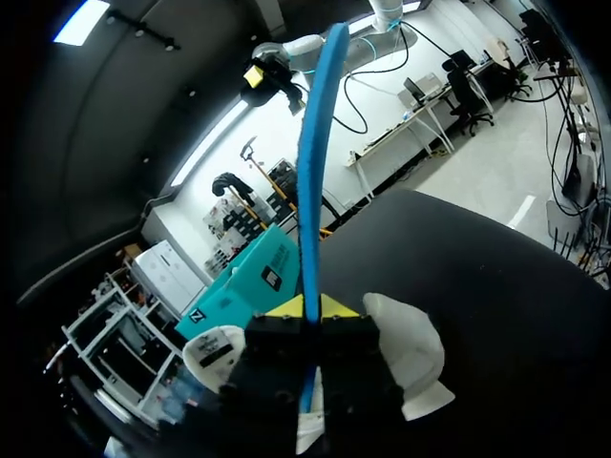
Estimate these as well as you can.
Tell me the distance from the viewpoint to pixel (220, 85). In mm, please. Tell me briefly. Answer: Measured from the camera, pixel (220, 85) is 2444 mm away.
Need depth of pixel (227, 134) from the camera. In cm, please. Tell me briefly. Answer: Pixel (227, 134) sits 304.1 cm from the camera.
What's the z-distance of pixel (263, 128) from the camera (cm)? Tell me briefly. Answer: The camera is separated from pixel (263, 128) by 293.6 cm.
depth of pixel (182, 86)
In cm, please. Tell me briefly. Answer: Along the camera's viewing axis, pixel (182, 86) is 203.8 cm out.
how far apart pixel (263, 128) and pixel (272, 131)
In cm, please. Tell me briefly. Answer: distance from pixel (263, 128) to pixel (272, 131) is roughly 17.9 cm
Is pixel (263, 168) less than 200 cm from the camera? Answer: nope
